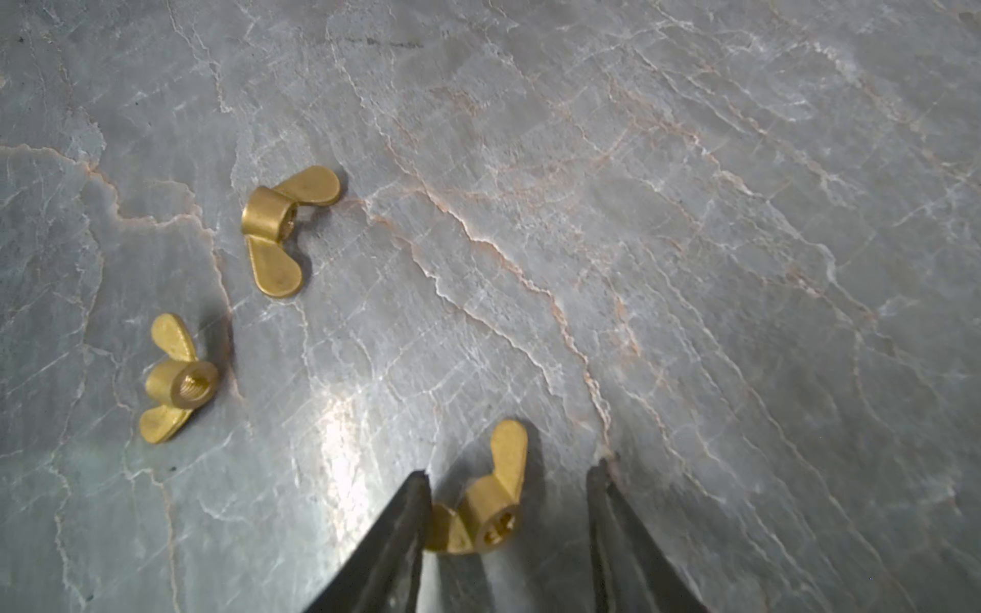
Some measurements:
jaws-to-brass wing nut located at (311, 186) translation (centimetres; count left and up and forward as positive) = +7.1, +6.5, +7.2
